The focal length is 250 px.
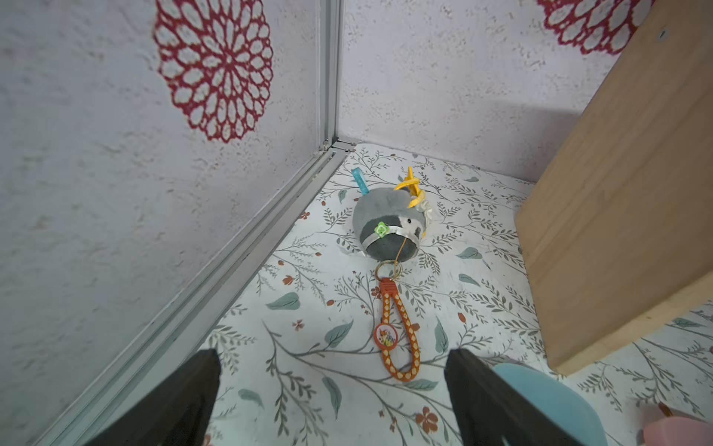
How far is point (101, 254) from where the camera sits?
0.698 feet

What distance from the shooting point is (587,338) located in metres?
0.192

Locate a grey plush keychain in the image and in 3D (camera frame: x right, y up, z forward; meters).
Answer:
[390, 227], at (0.056, -0.007, 0.274)

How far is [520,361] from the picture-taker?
0.221m

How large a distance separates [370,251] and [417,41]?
353 mm

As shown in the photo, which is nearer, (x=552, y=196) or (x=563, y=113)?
(x=552, y=196)

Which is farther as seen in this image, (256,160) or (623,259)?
(256,160)

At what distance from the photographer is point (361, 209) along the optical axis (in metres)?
0.311

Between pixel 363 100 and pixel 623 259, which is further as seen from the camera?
pixel 363 100

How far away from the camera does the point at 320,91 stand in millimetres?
426

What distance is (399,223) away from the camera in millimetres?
270

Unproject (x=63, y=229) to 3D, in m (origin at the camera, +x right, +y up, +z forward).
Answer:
(-0.206, -0.006, 0.186)

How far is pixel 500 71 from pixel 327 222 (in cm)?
35.8

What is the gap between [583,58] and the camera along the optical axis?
351 mm

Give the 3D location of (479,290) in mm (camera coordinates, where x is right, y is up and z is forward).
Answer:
(152, -71, 270)

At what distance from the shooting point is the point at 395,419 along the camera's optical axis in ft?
0.617

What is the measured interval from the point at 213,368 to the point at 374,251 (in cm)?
22.0

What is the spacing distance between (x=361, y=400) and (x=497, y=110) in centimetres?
46.1
